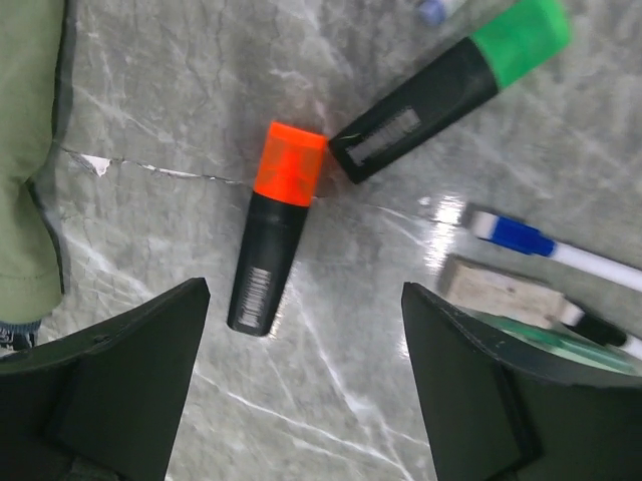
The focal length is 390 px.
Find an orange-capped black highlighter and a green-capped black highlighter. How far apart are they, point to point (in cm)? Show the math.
Orange-capped black highlighter: pixel (293, 152), depth ≈ 17.0 cm
Green-capped black highlighter: pixel (489, 60), depth ≈ 15.7 cm
Difference across the image ≈ 8.7 cm
Depth difference = 17.0 − 15.7 = 1.3 cm
Straight-line distance = √(difference across the image² + depth difference²) = √(8.7² + 1.3²) = 8.8 cm
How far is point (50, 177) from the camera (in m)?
0.194
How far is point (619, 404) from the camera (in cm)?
4.5
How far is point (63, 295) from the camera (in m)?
0.212
